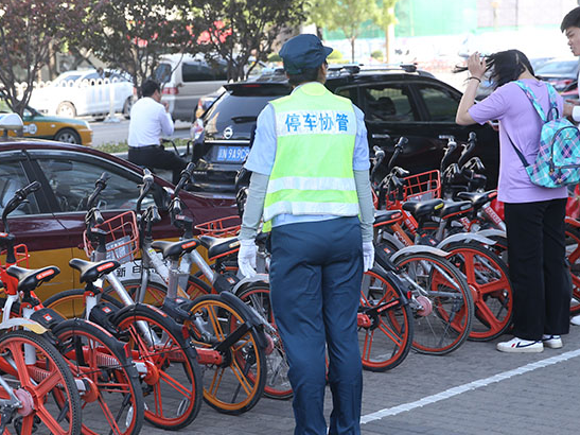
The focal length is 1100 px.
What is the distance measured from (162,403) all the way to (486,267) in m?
2.68

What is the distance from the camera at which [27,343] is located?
17.1 feet

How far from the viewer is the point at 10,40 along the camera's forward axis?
1748cm

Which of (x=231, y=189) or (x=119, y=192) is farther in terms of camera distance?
(x=231, y=189)

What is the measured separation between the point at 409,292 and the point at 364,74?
5.30m

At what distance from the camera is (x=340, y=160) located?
16.6 feet

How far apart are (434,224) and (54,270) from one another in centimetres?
356

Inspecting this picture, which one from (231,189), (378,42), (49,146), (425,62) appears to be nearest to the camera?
(49,146)

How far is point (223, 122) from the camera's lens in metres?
11.2

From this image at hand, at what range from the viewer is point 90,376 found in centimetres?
546

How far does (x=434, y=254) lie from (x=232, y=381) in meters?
1.80

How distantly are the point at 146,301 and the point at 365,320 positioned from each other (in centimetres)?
131

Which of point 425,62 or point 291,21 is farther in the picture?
point 425,62

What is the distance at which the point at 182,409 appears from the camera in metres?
5.73

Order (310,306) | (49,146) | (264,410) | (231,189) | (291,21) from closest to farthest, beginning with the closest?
(310,306) < (264,410) < (49,146) < (231,189) < (291,21)

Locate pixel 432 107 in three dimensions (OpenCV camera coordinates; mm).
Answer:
(1580, -1220, 12256)

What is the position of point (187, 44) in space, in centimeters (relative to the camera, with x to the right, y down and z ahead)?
(-179, -302, 1916)

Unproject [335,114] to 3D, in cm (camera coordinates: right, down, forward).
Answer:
(21, -47, 505)

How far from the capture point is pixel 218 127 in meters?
11.3

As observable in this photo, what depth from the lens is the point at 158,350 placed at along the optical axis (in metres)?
5.69

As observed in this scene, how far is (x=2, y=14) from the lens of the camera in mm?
17117

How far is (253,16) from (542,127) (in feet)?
40.6
